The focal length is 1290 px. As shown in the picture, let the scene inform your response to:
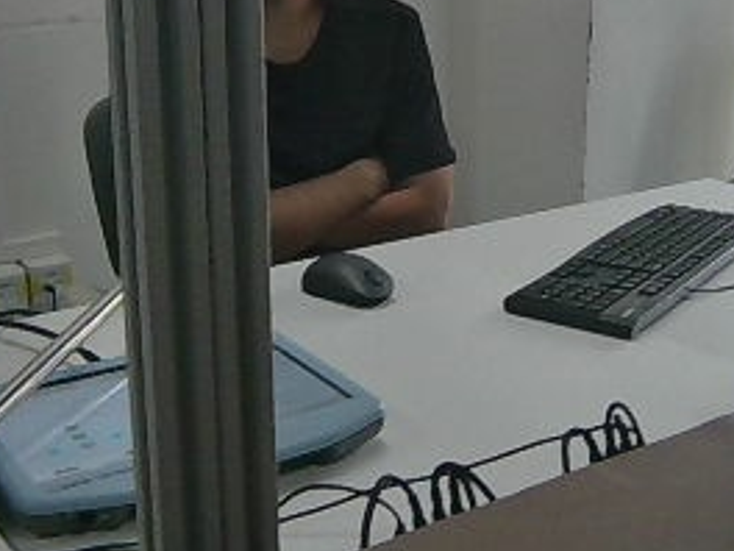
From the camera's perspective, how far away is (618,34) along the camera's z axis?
2564 mm

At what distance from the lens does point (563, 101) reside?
102.70 inches

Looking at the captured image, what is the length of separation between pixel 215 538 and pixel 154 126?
19.8 cm

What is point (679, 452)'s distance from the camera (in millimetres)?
818

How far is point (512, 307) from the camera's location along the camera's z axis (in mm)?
1344

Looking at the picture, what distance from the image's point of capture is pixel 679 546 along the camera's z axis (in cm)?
71.0

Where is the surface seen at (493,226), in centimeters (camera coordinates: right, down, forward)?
(16.2, -6.3, 165.5)

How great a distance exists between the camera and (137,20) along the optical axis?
52.4cm

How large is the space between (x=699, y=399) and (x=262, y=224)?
0.670 m

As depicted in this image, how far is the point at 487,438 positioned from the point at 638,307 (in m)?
0.325

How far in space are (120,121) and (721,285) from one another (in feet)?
3.335

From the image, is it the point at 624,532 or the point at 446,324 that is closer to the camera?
the point at 624,532

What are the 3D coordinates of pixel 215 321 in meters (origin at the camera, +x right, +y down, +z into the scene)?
(-0.067, 0.020, 0.579)

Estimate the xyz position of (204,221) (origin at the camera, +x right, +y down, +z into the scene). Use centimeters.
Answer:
(-7.0, -2.4, 56.0)

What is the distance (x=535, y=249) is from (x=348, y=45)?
413mm

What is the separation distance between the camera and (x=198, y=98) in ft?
1.782

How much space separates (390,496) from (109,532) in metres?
0.198

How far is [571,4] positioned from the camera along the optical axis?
253.2 centimetres

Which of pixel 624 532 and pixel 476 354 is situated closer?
pixel 624 532

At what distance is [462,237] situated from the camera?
5.249 feet
